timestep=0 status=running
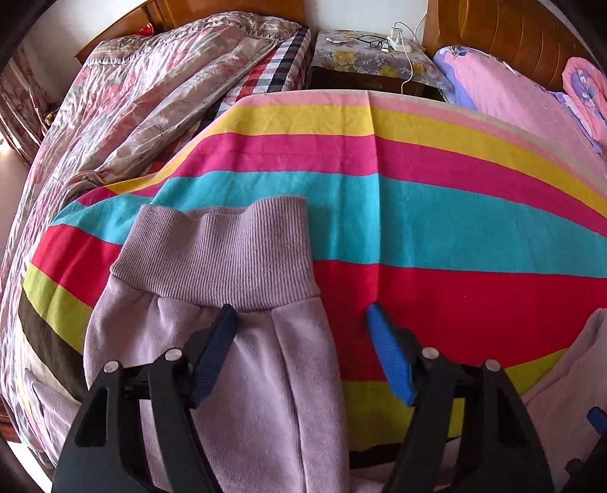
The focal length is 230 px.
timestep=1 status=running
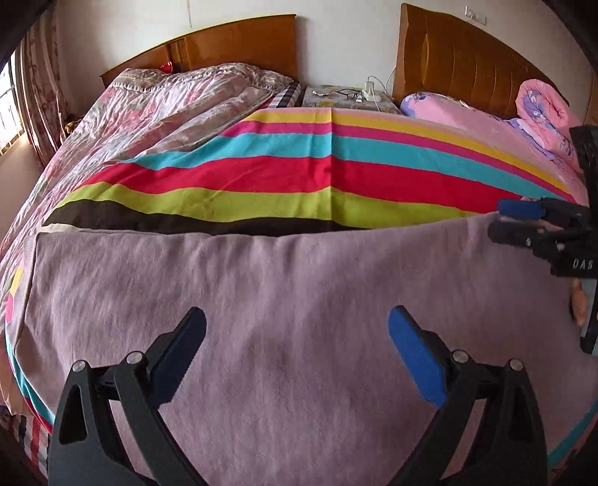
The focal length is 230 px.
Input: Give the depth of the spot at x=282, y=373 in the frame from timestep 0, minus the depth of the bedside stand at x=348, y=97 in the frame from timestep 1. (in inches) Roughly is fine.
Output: -35 inches
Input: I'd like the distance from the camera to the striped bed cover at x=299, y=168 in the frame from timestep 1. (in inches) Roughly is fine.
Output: 10 inches
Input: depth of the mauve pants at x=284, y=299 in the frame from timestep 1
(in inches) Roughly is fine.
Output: 5 inches
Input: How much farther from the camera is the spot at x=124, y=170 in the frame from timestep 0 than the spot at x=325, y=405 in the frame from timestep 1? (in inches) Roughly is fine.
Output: 12 inches
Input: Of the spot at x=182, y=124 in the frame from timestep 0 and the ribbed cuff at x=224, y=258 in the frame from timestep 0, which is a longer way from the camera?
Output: The spot at x=182, y=124 in the frame from timestep 0
